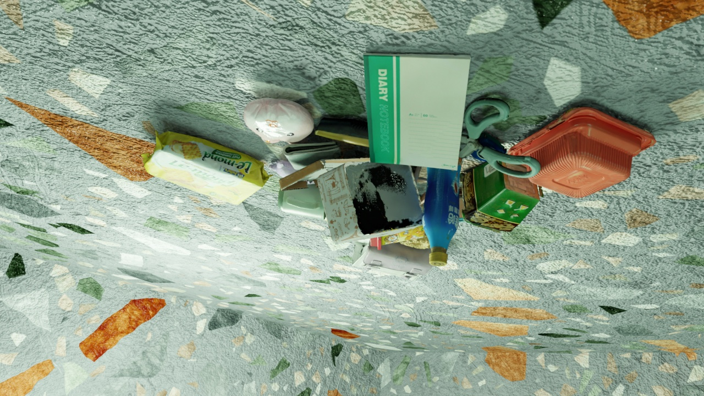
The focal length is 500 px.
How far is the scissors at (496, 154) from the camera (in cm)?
81.1
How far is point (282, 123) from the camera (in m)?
0.86
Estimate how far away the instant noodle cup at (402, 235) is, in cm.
114.4
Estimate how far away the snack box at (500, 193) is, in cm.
94.4
